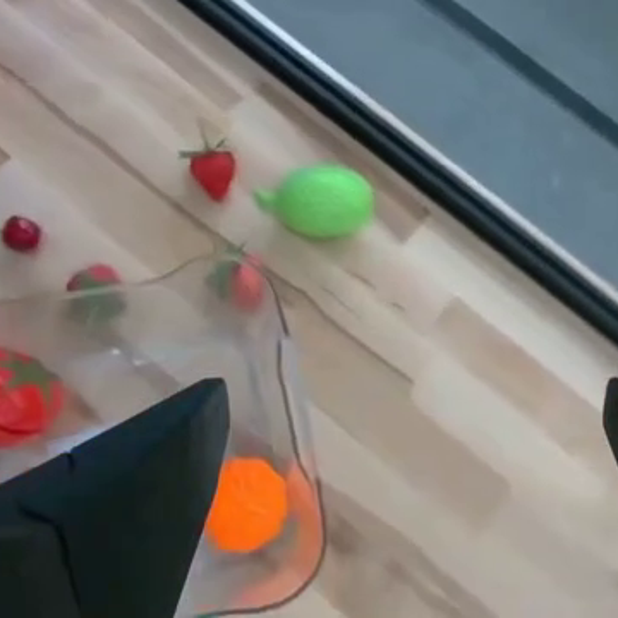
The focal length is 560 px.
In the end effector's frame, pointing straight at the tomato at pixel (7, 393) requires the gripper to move down.
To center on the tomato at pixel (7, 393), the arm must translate left.
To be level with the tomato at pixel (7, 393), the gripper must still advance 161 millimetres.
